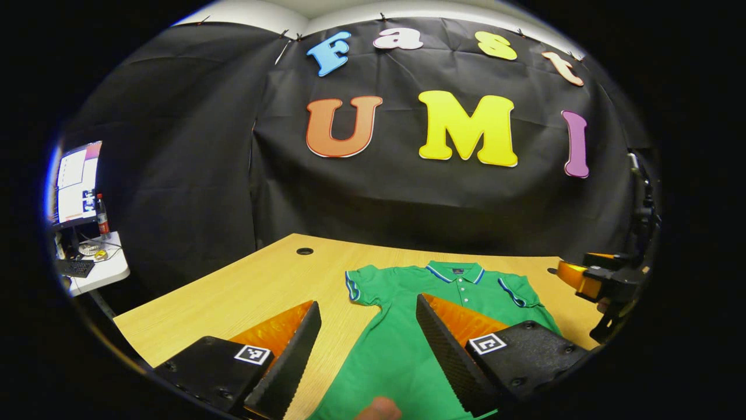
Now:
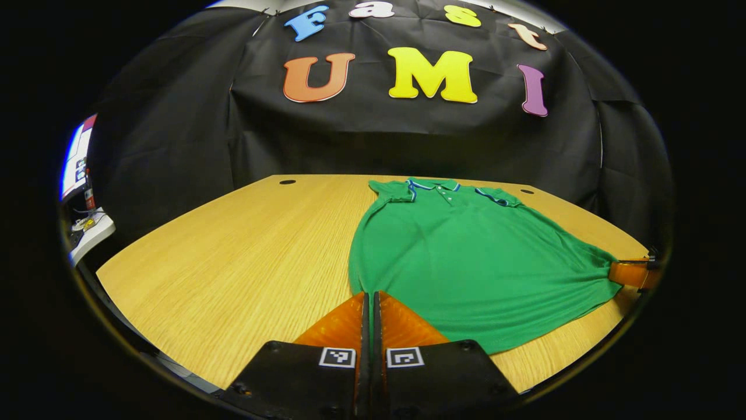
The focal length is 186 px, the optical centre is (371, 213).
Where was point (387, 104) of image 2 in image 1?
[416, 166]
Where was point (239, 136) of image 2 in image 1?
[262, 185]
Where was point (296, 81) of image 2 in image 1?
[319, 129]
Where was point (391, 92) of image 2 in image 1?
[422, 151]
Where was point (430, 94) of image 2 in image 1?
[465, 156]
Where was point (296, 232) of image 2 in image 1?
hidden
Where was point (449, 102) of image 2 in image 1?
[486, 166]
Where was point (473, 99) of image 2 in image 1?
[513, 162]
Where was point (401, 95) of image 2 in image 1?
[433, 156]
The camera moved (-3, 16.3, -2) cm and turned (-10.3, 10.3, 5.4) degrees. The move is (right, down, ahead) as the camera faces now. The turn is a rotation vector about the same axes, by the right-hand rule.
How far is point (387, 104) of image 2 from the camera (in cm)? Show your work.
Same point in image 1: (416, 166)
Lens distortion: too large to triangulate
Depth by eye ≈ 53.7 cm
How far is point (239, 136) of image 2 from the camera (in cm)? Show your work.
Same point in image 1: (262, 185)
Lens distortion: too large to triangulate
Depth by eye ≈ 57.8 cm
